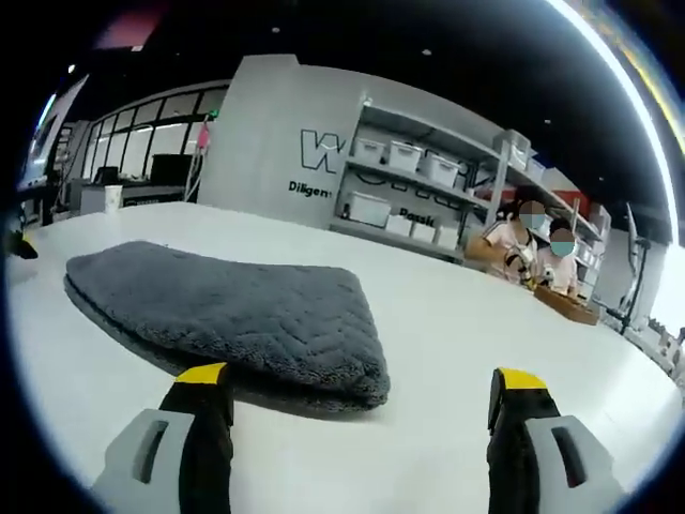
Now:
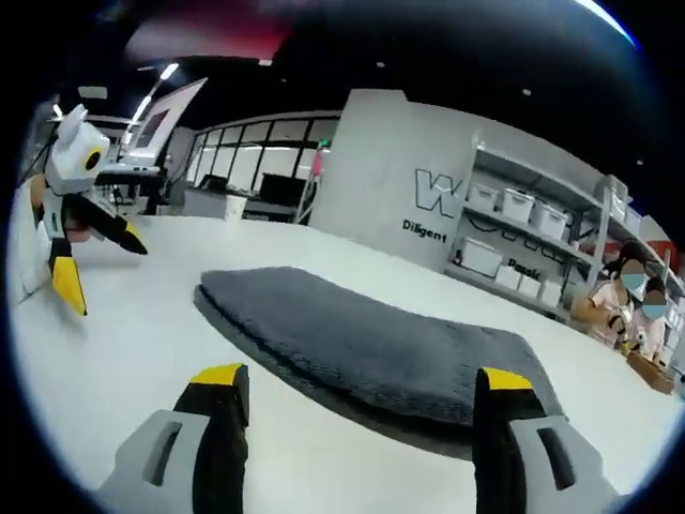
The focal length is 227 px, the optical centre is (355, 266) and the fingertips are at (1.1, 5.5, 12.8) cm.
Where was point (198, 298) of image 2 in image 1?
[67, 287]
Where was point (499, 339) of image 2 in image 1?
[312, 276]
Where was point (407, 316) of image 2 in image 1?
[222, 266]
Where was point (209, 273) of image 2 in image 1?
[71, 261]
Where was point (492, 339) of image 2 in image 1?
[306, 277]
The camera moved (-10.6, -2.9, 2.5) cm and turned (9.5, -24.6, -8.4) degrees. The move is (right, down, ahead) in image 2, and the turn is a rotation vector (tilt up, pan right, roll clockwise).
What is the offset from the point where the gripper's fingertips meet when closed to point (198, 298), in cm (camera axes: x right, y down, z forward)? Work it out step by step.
Match in image 1: (67, 287)
Lens distortion: too large to triangulate
Depth ≈ 18.1 cm
Right of the camera ≈ -15.3 cm
Down from the camera ≈ 3.1 cm
From the fingertips = (right, down, depth) - fingertips = (-15.3, 3.1, 18.1) - (1.1, 5.5, 12.8) = (-16.4, -2.4, 5.3) cm
Between the fingers? no
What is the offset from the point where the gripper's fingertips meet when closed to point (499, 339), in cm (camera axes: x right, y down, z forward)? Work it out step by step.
Match in image 1: (312, 276)
Lens distortion: too large to triangulate
Depth ≈ 20.8 cm
Right of the camera ≈ 16.1 cm
Down from the camera ≈ 8.2 cm
From the fingertips = (right, down, depth) - fingertips = (16.1, 8.2, 20.8) - (1.1, 5.5, 12.8) = (15.0, 2.7, 8.0) cm
Between the fingers? no
